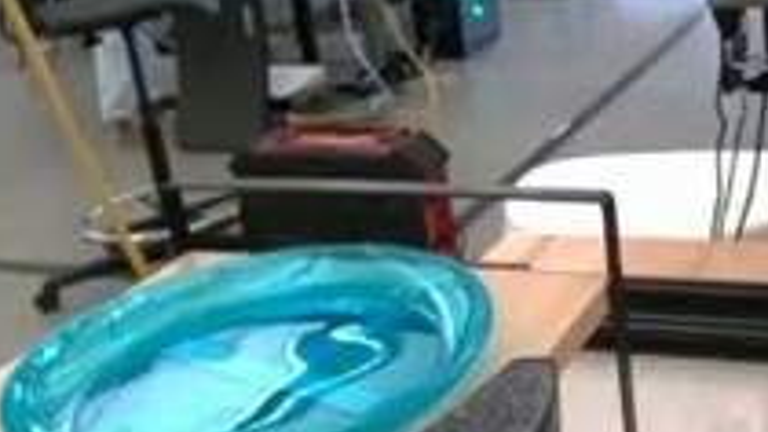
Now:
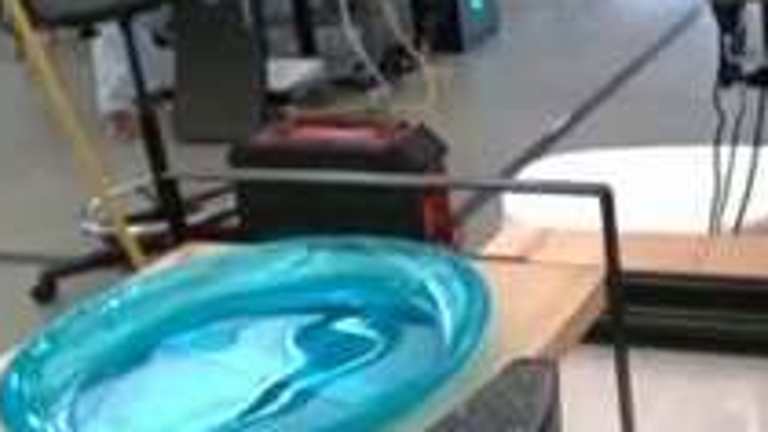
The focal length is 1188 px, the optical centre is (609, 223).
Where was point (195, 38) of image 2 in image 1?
[197, 46]
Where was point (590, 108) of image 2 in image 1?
[592, 114]
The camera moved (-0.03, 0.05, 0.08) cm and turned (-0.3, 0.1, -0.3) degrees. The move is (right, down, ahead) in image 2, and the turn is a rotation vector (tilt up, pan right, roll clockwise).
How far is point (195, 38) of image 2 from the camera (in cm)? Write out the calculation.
Same point in image 1: (197, 46)
Lens distortion: small
Without the rotation = (197, 46) rotated by (0.3, -0.1, 0.3) degrees = (195, 37)
Parallax in y = 37 - 38 = -1 px, too small to triangulate
Depth: about 332.9 cm
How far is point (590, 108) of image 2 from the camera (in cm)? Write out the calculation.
Same point in image 1: (592, 114)
Lens distortion: small
Without the rotation = (592, 114) rotated by (0.3, -0.1, 0.3) degrees = (591, 108)
Parallax in x = 591 - 590 = 1 px, too small to triangulate
Depth: about 346.3 cm
